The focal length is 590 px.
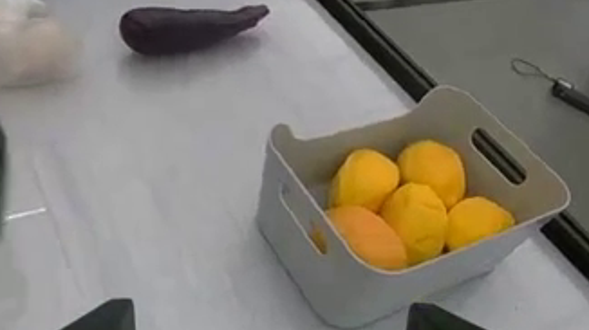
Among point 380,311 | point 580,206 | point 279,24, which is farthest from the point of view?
point 580,206

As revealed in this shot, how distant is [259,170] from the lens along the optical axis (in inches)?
19.63

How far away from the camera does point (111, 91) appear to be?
52.4 cm

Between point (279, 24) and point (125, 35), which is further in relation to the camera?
point (279, 24)

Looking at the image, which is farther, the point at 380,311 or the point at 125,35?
the point at 125,35

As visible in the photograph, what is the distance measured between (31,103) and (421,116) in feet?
1.083

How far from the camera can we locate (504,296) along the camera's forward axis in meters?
0.465

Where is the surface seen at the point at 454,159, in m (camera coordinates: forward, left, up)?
(0.484, -0.125, 0.003)

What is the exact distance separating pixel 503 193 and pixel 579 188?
1.760 meters

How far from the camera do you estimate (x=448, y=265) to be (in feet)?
1.260

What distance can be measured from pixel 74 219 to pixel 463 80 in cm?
214.4

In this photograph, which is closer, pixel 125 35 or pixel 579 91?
pixel 125 35

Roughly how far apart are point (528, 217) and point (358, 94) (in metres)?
0.219

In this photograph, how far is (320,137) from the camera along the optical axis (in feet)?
1.493

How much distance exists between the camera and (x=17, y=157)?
0.440 meters

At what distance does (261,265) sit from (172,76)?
229 millimetres

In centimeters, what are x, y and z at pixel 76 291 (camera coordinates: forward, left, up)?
(37.1, 14.5, -8.4)

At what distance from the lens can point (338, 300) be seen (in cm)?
38.0

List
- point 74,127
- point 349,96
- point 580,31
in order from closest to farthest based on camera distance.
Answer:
point 74,127
point 349,96
point 580,31

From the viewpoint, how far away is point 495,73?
8.101 ft

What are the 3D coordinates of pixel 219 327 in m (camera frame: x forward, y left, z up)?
(0.379, 0.050, -0.108)

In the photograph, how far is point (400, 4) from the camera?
2.701 metres

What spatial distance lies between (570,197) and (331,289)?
0.185 m
